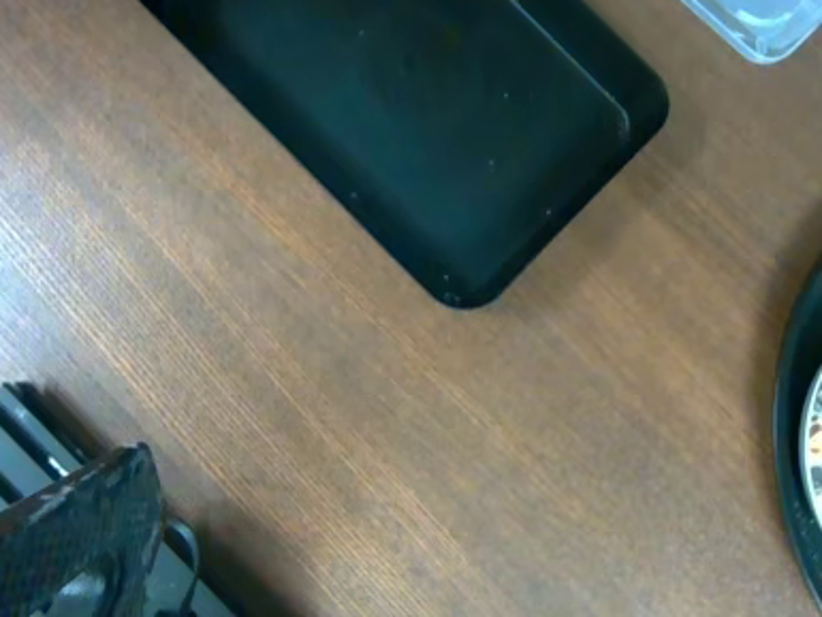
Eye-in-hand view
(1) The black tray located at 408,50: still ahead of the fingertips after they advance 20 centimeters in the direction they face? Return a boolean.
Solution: true
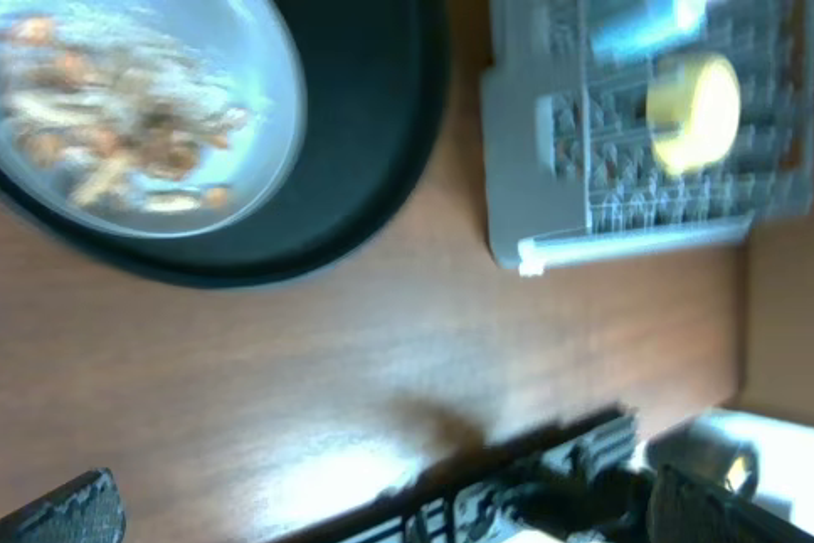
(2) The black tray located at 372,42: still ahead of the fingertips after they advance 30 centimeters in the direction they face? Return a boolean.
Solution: true
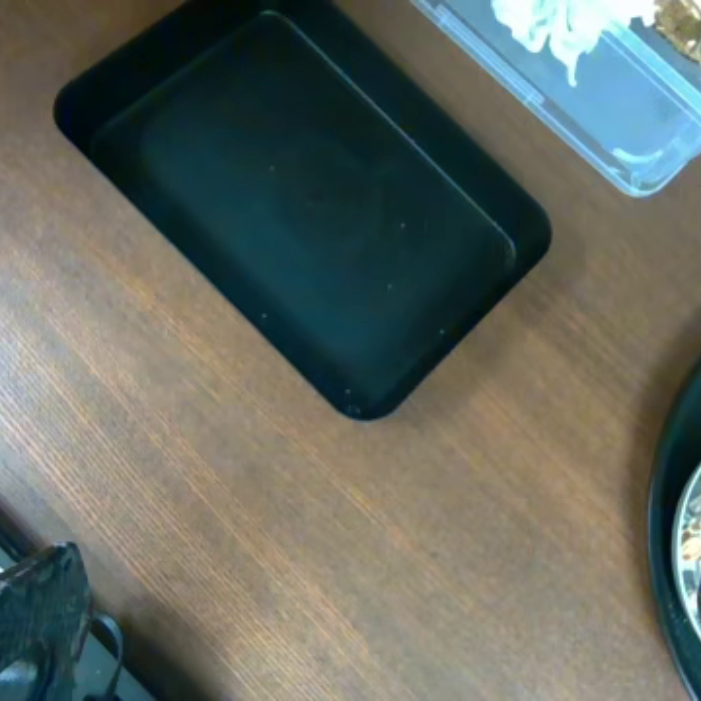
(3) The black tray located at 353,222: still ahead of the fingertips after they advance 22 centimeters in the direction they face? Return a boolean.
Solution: true
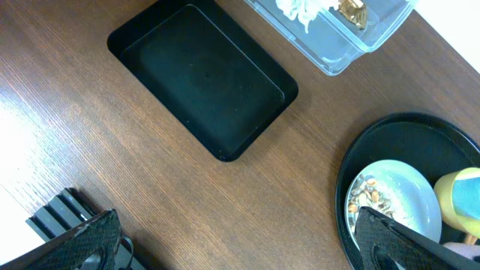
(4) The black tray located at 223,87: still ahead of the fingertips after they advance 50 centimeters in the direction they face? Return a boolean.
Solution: false
